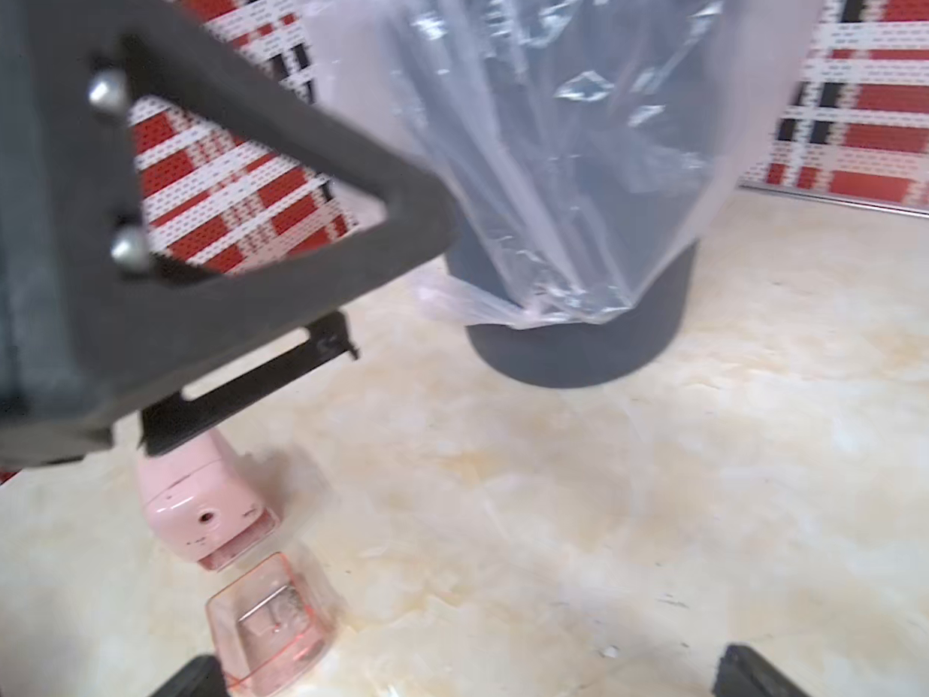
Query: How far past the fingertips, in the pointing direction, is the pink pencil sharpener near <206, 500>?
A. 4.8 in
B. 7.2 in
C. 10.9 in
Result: B. 7.2 in
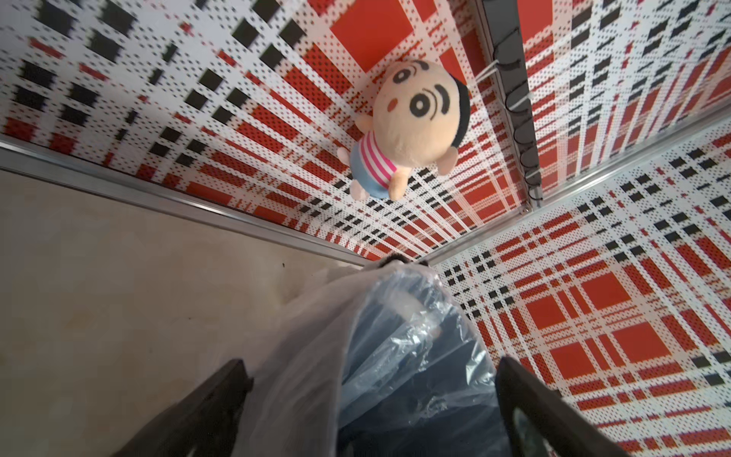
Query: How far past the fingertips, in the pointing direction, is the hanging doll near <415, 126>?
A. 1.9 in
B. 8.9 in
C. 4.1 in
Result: B. 8.9 in
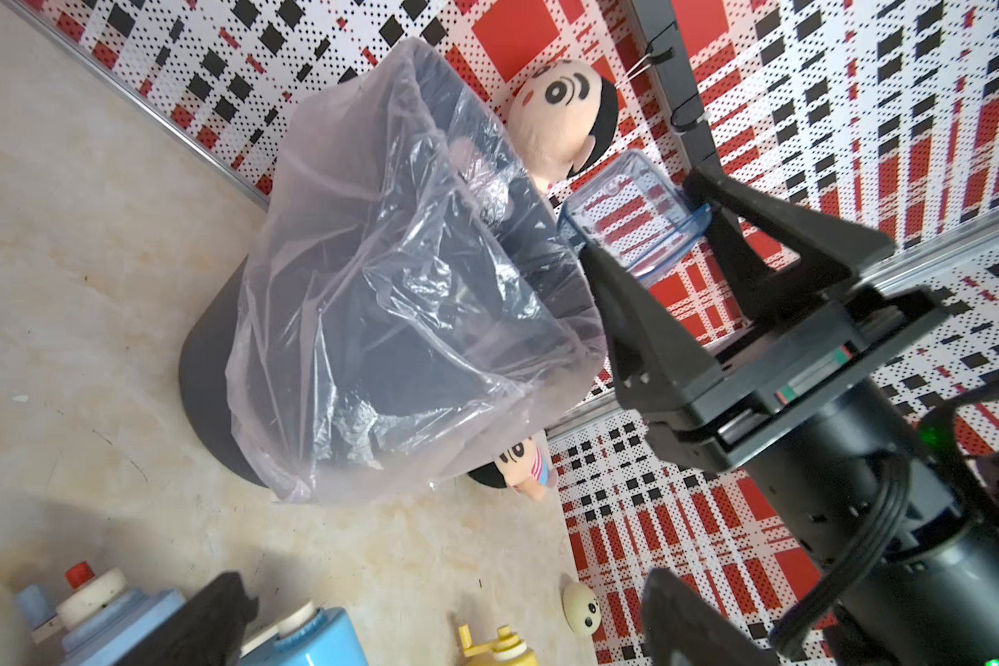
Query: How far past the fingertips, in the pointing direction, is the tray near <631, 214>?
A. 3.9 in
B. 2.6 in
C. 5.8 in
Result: C. 5.8 in
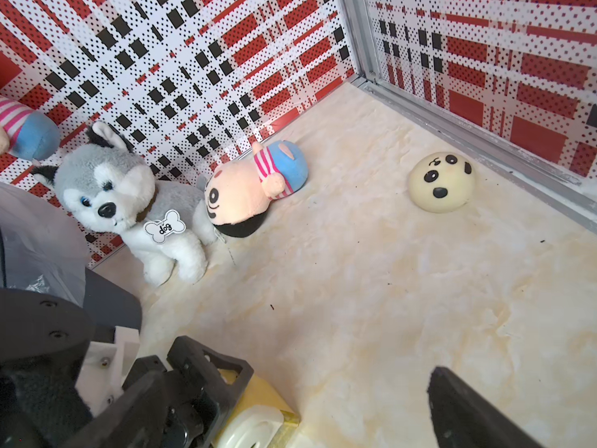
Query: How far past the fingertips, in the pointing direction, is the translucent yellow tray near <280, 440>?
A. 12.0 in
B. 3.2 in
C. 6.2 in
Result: B. 3.2 in
